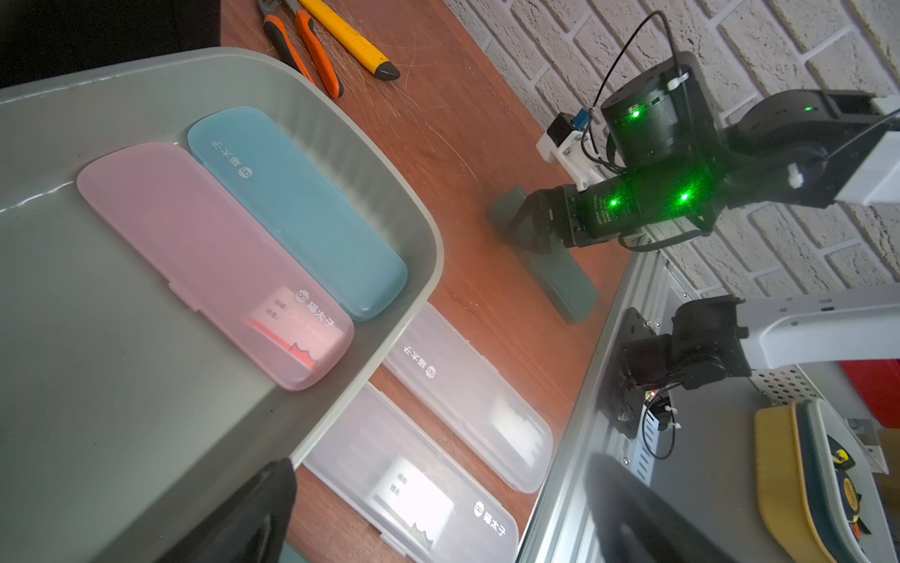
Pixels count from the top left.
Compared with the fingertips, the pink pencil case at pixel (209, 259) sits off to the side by 7.1 inches to the left.
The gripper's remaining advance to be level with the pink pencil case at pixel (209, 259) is 6.5 inches.
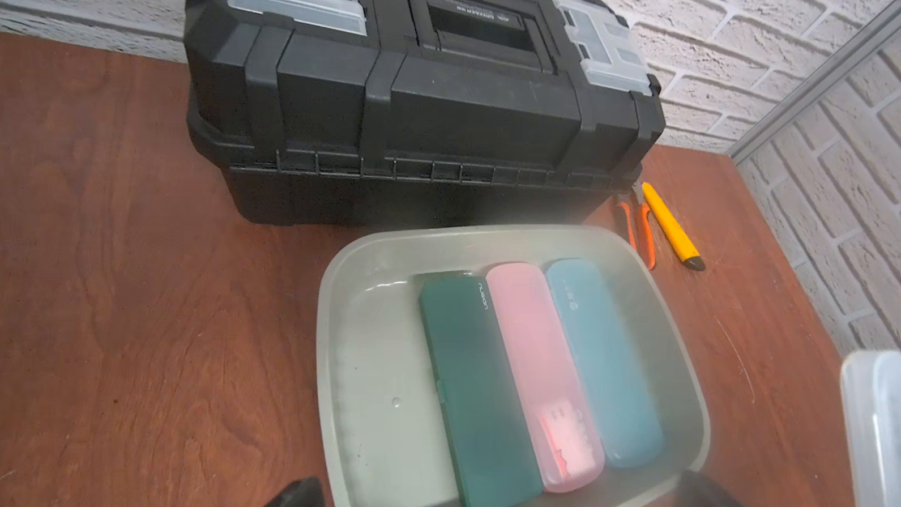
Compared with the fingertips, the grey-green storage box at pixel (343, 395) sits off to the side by 5.2 inches to the left.
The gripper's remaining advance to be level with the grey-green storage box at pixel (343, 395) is 7.1 inches.
